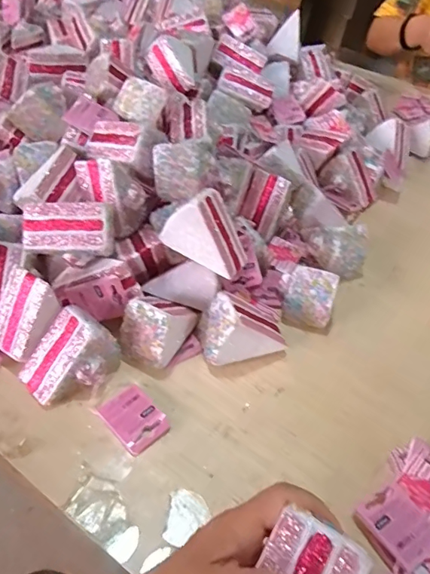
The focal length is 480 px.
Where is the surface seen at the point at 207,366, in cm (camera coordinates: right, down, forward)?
(-0.8, 8.4, 50.6)

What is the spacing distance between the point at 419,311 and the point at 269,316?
191mm

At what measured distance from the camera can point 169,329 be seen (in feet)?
1.532

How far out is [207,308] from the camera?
1.667 feet

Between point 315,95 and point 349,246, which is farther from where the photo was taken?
point 315,95

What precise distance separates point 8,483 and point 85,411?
72.1 centimetres

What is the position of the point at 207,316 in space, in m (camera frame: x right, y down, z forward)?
(-0.008, 0.031, 0.507)

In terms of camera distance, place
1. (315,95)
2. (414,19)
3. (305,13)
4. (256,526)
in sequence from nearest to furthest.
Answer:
(256,526) < (315,95) < (414,19) < (305,13)

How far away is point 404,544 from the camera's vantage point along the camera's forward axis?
1.281 feet

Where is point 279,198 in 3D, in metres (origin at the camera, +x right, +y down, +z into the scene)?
(0.084, -0.116, 0.628)

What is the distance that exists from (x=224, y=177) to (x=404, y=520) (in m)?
0.409

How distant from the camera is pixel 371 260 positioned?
656 millimetres

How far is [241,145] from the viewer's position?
2.211 ft

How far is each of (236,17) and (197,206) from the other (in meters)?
0.538

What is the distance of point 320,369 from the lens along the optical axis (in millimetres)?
525

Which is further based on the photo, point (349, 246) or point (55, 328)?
point (349, 246)

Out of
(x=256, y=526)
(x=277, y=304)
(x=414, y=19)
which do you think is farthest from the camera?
(x=414, y=19)

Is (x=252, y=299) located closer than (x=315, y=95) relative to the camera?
Yes

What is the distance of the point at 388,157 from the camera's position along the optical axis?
0.752 metres

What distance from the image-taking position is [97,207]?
0.473 meters

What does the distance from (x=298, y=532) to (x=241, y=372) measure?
252mm

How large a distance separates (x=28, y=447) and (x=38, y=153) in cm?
32.1

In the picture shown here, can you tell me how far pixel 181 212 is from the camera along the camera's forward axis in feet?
1.550
